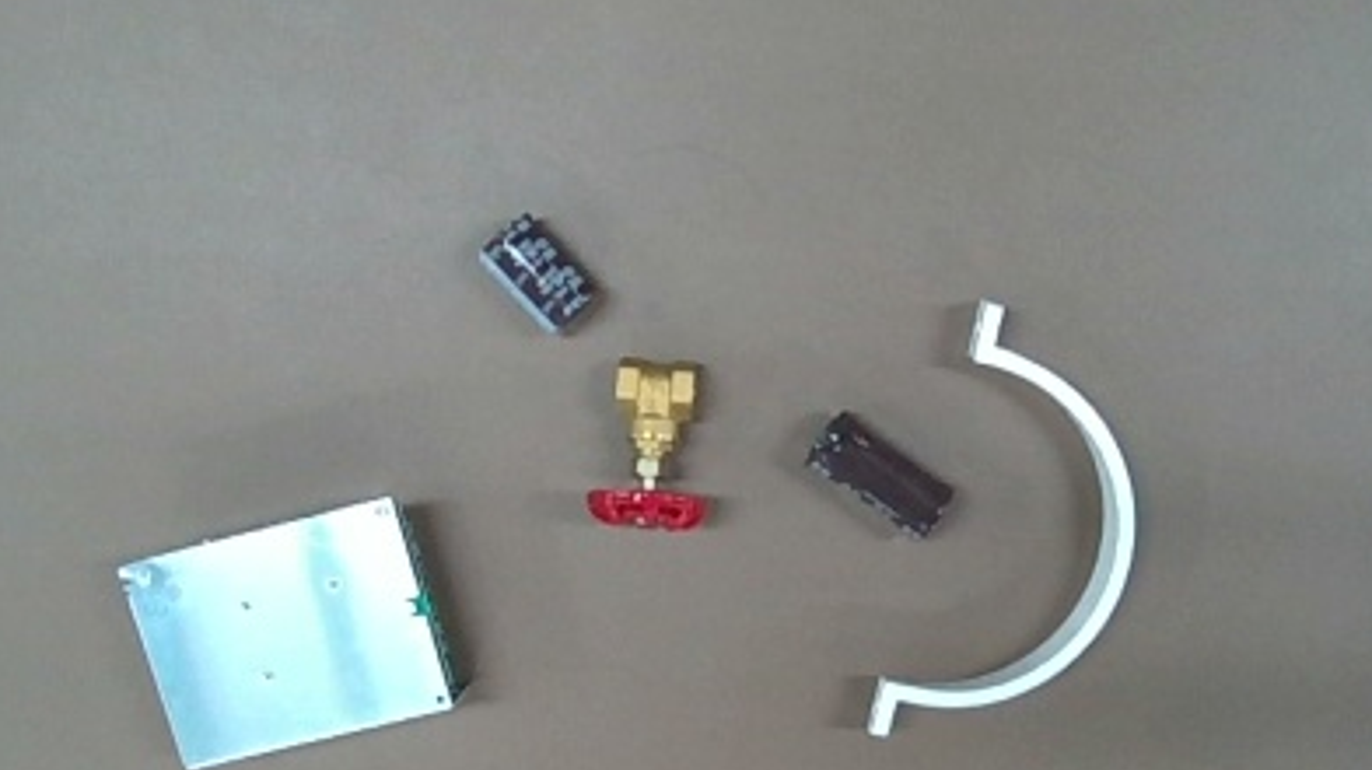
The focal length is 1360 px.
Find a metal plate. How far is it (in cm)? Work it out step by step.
Position in the image: (288, 631)
Edge pixels: (150, 670), (429, 601)
Size in the image = √((429 − 150)² + (670 − 601)²) = 287 px
Actual size ≈ 13.2 cm
Depth = focal length × actual size / size in the image = 1360 × 13.2 / 287 = 62.6 cm
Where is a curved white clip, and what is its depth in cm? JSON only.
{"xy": [1121, 519], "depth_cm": 59.3}
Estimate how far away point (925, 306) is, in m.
0.603
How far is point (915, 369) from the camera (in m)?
0.608
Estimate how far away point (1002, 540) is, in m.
0.619
